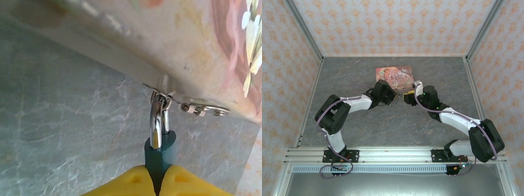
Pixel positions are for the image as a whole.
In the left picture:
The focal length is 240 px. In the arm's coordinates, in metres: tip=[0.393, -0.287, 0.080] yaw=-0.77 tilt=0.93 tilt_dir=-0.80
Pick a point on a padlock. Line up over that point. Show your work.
Padlock: pixel (160, 152)
Going straight down, the gripper lands at: (61, 125)
Error right in the picture: about 0.001 m
Error up in the picture: about 0.015 m (measured parallel to the ground, though from here the point appears below the landing spot)
Picture right, in the arm's axes = (cos(yaw), sin(yaw)) = (cos(-0.77), sin(-0.77)) = (0.718, -0.696)
Picture up, in the arm's axes = (-sin(yaw), cos(yaw)) = (0.696, 0.718)
Move = error right * picture right + error up * picture up = 0.001 * (0.718, -0.696) + 0.015 * (0.696, 0.718) = (0.011, 0.010) m
New position = tip + move = (0.393, -0.287) + (0.011, 0.010) = (0.404, -0.277) m
Distance to move = sqrt(0.011^2 + 0.010^2) = 0.015 m
Already lined up (within 0.02 m)? 0.015 < 0.02, so yes
